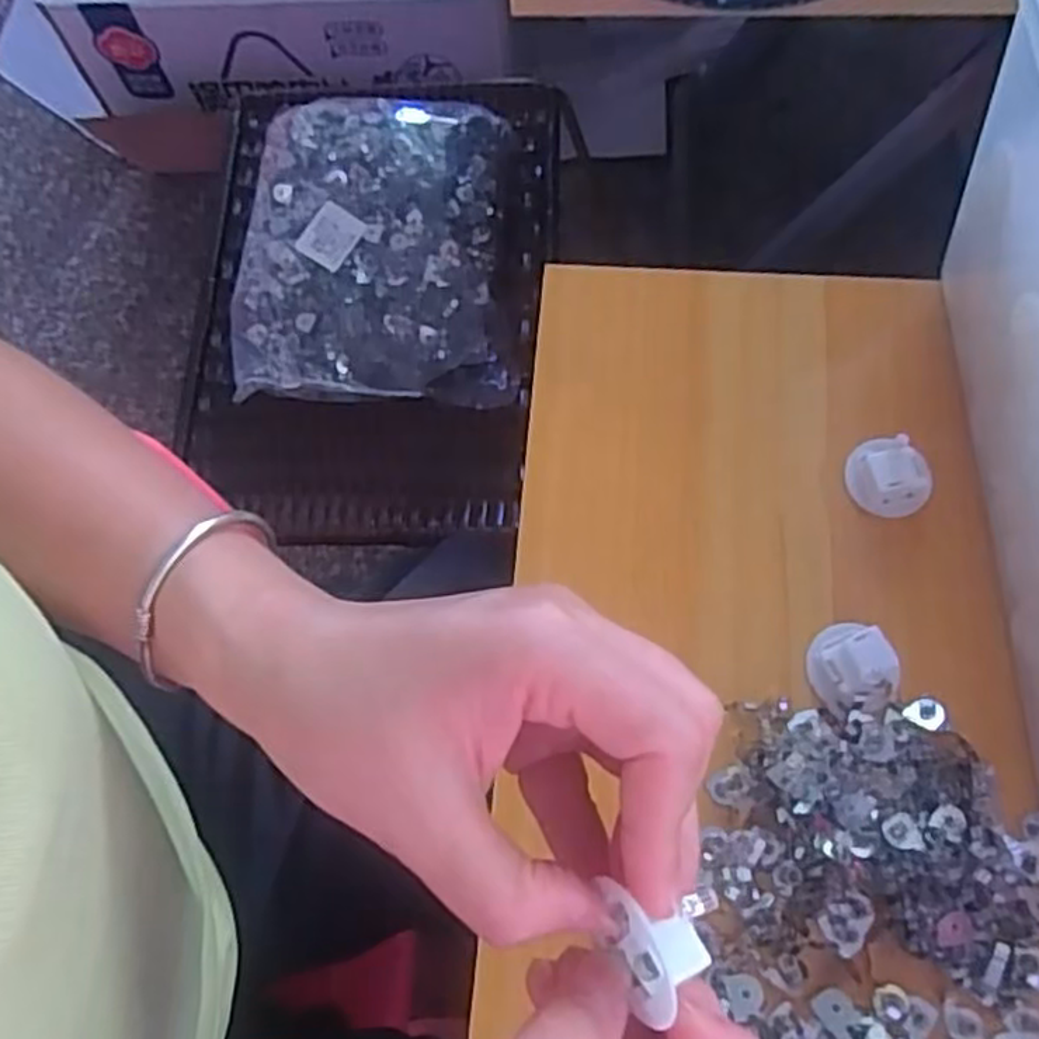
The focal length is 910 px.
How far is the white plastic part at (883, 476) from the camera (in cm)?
36.4
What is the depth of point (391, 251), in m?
0.559
